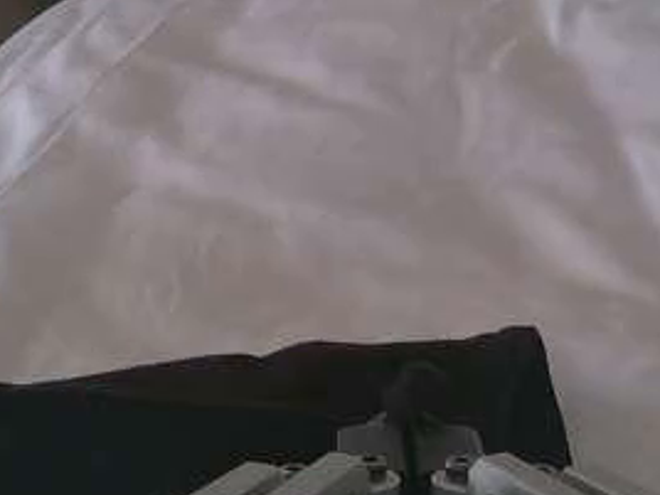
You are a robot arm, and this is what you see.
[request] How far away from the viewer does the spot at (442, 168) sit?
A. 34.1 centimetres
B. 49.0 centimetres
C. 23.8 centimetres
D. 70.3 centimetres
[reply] B. 49.0 centimetres
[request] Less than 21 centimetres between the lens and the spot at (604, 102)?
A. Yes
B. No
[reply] B. No
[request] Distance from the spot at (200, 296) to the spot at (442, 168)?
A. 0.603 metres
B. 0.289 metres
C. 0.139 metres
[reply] C. 0.139 metres
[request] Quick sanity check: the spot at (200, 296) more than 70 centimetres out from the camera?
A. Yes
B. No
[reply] B. No
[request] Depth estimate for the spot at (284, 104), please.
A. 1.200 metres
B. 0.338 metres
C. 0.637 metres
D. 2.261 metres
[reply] C. 0.637 metres
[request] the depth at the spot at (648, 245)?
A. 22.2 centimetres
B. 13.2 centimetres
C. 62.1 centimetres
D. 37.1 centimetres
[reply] D. 37.1 centimetres
